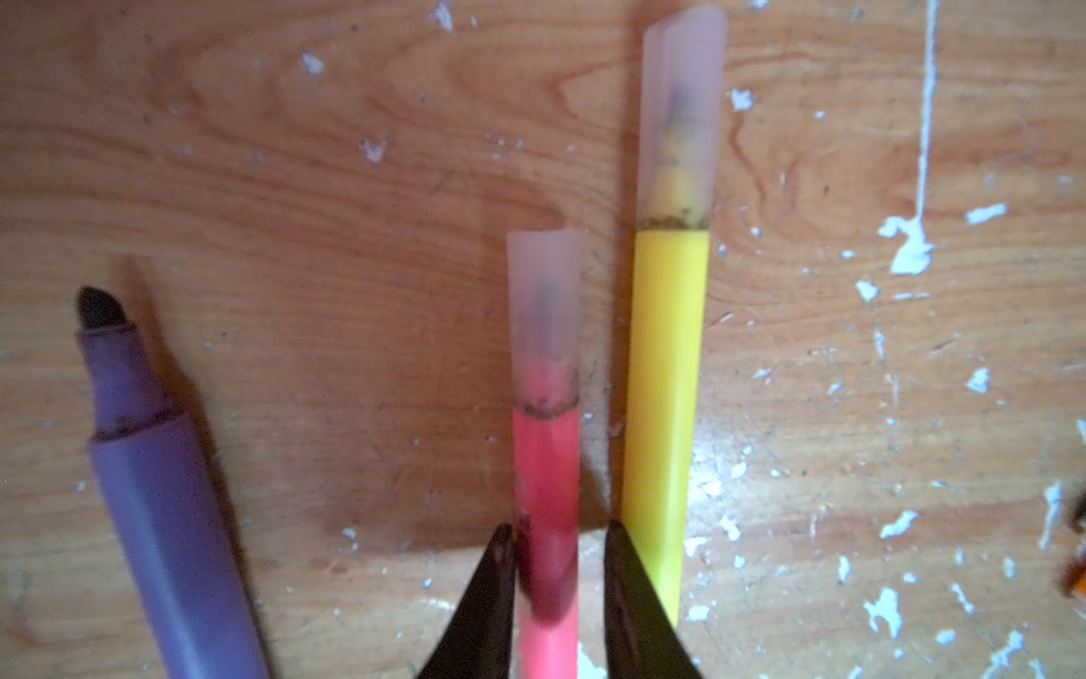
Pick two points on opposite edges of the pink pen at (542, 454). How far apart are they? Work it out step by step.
True size ≈ 1.4 cm
Edges: (514, 454), (578, 454)
Size in the image = 578 - 514 = 64 px
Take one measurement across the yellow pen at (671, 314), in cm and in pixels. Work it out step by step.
True size ≈ 1.5 cm
Edges: (631, 313), (703, 316)
Size in the image = sqrt((703 - 631)^2 + (316 - 313)^2) = 72 px
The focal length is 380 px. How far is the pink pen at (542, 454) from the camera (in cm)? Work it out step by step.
Depth = focal length * true size / size in the image = 380 * 1.4 / 64 = 8.3 cm
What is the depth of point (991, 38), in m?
0.087
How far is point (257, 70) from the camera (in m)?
0.074
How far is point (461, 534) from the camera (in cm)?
9.9
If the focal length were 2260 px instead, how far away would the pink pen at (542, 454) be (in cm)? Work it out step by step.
Depth = focal length * true size / size in the image = 2260 * 1.4 / 64 = 49.4 cm
